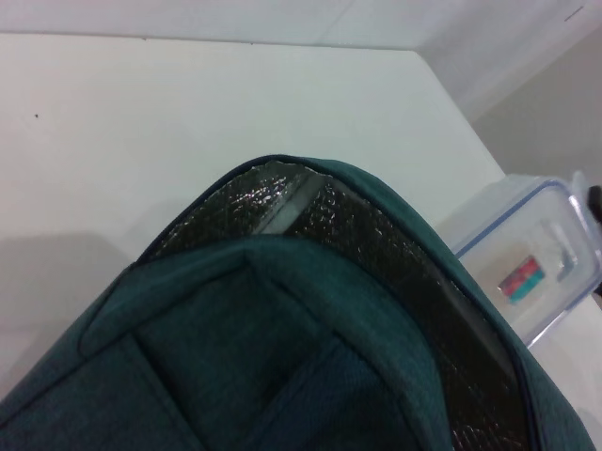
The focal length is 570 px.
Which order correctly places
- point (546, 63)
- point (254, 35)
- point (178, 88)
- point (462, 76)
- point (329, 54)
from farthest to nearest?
point (546, 63) → point (462, 76) → point (329, 54) → point (254, 35) → point (178, 88)

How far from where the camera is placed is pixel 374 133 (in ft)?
2.17

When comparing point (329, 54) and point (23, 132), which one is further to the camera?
point (329, 54)

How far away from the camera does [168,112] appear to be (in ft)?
1.50

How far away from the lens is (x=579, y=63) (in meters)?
1.34

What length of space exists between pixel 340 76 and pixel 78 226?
41.4 centimetres

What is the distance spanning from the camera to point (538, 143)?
1.44 metres

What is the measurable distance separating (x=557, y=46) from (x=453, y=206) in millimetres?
762

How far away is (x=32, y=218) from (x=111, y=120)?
10.7cm

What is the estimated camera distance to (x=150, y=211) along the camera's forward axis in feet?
1.29

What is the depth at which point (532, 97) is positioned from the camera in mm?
1410

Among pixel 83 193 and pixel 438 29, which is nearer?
pixel 83 193

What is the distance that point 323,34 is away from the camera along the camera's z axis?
643 millimetres

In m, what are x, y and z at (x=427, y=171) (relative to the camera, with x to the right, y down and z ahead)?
(0.161, -0.069, 0.697)

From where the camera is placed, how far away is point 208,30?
0.52m

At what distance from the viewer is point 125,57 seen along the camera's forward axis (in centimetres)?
45.8

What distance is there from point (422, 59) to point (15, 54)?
25.34 inches

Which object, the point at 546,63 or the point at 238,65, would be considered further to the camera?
the point at 546,63

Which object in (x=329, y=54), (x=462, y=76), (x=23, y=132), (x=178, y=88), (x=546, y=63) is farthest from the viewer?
(x=546, y=63)

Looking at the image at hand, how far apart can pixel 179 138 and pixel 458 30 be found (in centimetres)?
56.0

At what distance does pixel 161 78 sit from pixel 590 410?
573 millimetres

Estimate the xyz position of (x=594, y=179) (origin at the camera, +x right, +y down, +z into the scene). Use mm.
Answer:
(721, -117, 1397)

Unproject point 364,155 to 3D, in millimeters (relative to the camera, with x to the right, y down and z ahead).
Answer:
(75, -79, 621)
